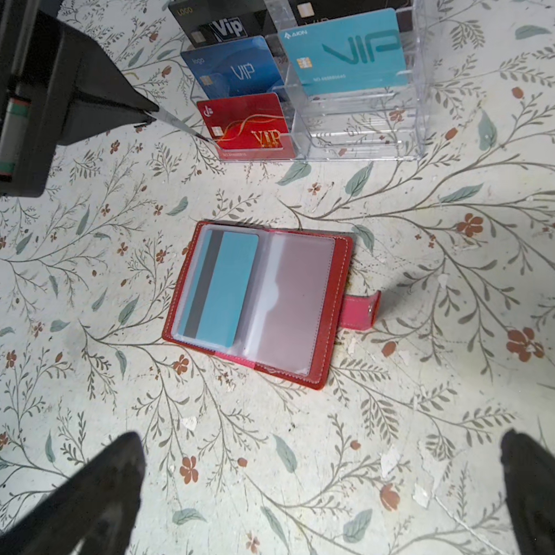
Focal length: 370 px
(1) If the column index for the teal credit card at pixel (208, 324) were accidentally copied from the blue card at pixel (346, 53), would it be too large or too small, with columns numbered left to right? Format: JSON
Solution: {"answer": "too large"}
(2) Zoomed in at the bottom of this image and scrolling up, which of the blue card at pixel (346, 53) or the teal credit card at pixel (208, 324) comes into view first? Format: JSON
Solution: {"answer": "the teal credit card"}
(3) In a top-to-bottom list of what's in the photo, would the blue card at pixel (346, 53) be placed ahead of the teal credit card at pixel (208, 324)? Format: JSON
Solution: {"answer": "yes"}
(4) Coming at the blue card at pixel (346, 53) from the side opposite the teal credit card at pixel (208, 324): is that the left or right in the camera image? Format: JSON
Solution: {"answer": "right"}
